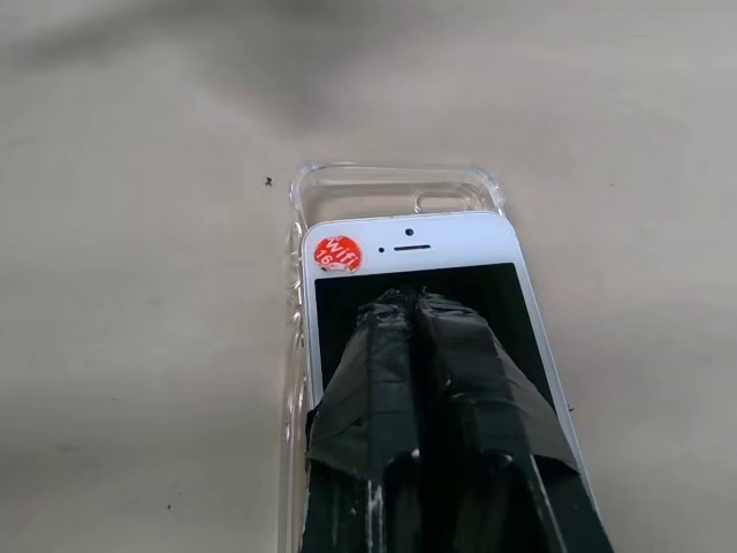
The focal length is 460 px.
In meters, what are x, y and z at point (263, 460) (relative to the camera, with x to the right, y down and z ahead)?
(-0.022, 0.040, 0.097)

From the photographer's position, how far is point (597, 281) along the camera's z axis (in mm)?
122

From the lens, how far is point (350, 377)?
0.219 ft

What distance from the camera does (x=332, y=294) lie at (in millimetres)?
110

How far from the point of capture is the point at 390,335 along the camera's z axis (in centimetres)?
7.3

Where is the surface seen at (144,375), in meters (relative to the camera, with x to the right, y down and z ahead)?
(-0.050, 0.023, 0.102)

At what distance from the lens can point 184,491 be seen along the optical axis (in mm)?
94

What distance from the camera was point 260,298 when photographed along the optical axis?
4.37 inches

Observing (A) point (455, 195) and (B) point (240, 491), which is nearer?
(B) point (240, 491)

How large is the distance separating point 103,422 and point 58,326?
0.03 m

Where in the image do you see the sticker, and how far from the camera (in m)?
(336,252), 0.114 m

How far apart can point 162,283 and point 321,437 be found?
69mm

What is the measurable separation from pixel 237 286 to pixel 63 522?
0.06 m

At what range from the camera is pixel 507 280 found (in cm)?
11.6

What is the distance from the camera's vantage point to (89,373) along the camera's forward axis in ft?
0.33

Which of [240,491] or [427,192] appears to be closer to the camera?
[240,491]

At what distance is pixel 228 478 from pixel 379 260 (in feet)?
0.20
